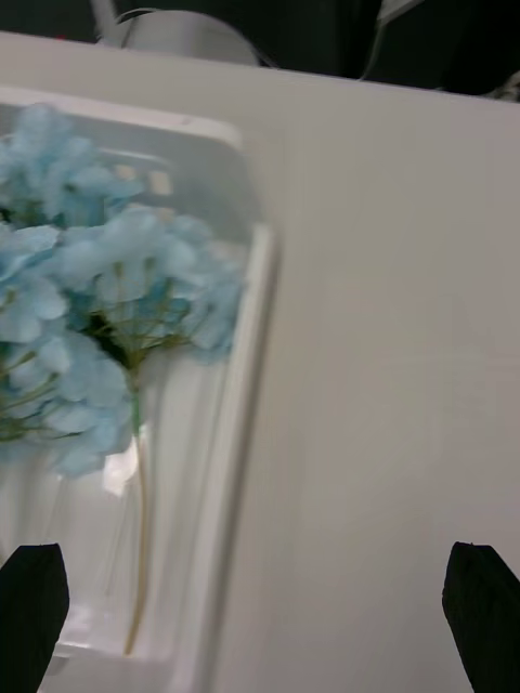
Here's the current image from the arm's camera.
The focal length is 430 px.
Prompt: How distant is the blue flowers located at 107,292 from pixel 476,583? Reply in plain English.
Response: Measured in 3D, the distance from pixel 476,583 to the blue flowers located at 107,292 is 23.3 centimeters.

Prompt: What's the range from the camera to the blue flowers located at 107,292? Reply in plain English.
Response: The blue flowers located at 107,292 has a depth from the camera of 25.9 centimeters.

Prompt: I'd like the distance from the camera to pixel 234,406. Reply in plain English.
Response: The camera is separated from pixel 234,406 by 30.1 centimeters.

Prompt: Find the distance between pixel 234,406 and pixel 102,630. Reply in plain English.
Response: The distance separating pixel 234,406 and pixel 102,630 is roughly 17.3 centimeters.

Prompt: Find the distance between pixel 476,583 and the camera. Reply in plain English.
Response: Looking through the camera, pixel 476,583 is about 9.1 centimeters away.

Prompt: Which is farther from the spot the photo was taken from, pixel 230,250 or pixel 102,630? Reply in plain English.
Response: Comparing pixel 230,250 with pixel 102,630, the object at greater depth is pixel 230,250.

